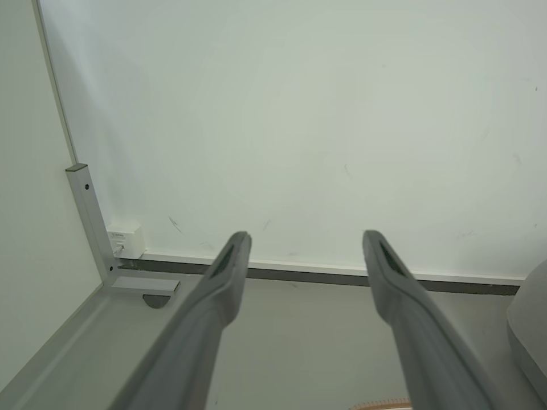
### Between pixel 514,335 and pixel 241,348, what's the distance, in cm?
61.8 cm

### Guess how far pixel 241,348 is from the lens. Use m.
0.639 m

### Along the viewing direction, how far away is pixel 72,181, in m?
0.602 m

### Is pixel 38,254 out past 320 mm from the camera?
yes

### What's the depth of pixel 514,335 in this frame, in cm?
53.4 cm

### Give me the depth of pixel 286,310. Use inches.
29.3 in

